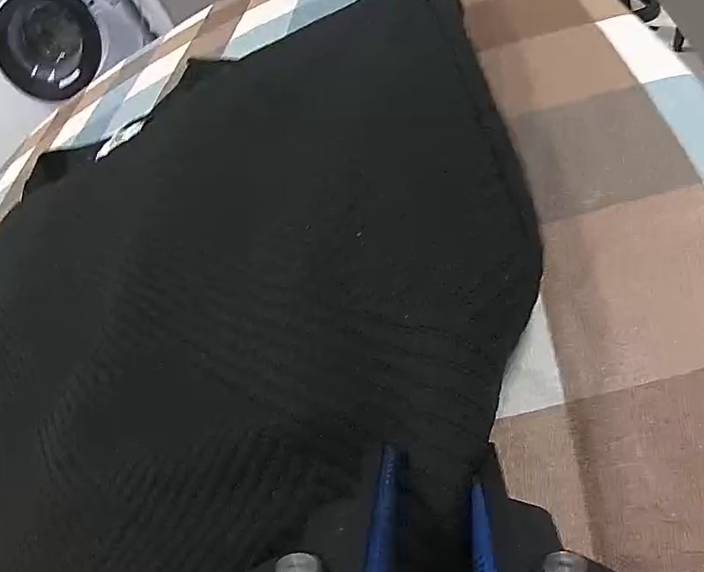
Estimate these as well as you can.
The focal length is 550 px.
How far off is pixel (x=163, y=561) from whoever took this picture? roughly 14 centimetres
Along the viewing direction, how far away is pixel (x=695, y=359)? roughly 13 centimetres
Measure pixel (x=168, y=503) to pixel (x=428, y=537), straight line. roughly 8 centimetres
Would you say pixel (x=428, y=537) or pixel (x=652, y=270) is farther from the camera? pixel (x=652, y=270)
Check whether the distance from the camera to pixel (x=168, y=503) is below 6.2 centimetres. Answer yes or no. no
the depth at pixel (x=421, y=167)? roughly 20 centimetres
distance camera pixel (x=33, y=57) roughly 183 centimetres
